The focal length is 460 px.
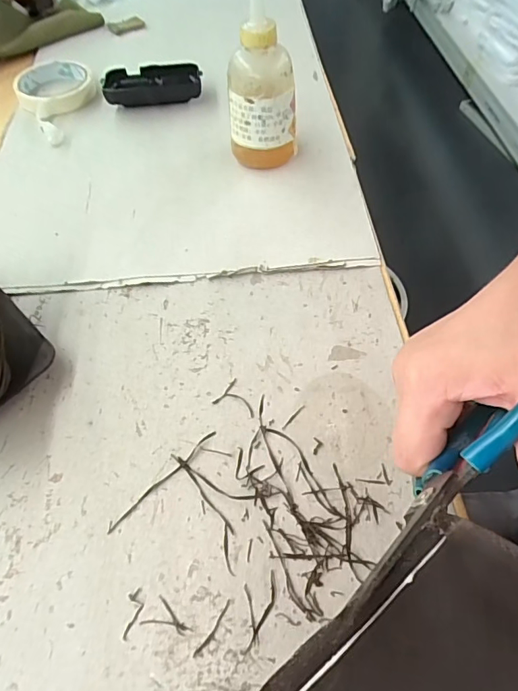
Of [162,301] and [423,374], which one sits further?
[162,301]

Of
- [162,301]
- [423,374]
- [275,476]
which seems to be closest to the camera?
[423,374]

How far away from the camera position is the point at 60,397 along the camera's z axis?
0.329m

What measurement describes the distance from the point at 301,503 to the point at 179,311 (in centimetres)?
17.6

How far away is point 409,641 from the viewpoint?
15.2 cm

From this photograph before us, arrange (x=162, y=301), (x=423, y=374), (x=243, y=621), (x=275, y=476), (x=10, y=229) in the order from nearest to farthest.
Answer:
1. (x=423, y=374)
2. (x=243, y=621)
3. (x=275, y=476)
4. (x=162, y=301)
5. (x=10, y=229)

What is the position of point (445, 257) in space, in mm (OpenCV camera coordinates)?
(713, -336, 1776)

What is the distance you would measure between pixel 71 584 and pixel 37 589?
1.9cm

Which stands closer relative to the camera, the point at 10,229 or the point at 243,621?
the point at 243,621

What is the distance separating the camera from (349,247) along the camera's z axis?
15.57 inches

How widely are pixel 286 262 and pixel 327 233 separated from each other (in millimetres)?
52

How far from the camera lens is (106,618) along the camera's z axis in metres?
0.252

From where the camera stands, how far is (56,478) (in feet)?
0.971

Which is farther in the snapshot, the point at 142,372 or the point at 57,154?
the point at 57,154

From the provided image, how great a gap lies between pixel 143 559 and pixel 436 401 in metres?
0.186

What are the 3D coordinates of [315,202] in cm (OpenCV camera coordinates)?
(5.3, -13.3, 43.4)

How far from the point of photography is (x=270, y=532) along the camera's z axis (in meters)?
0.274

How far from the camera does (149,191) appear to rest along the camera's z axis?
44.6 centimetres

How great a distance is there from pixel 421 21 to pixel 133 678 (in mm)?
2688

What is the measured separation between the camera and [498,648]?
14.8 cm

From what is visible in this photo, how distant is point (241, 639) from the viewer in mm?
244

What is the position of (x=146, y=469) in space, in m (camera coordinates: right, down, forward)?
(-0.072, 0.079, 0.298)

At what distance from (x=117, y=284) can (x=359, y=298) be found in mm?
199
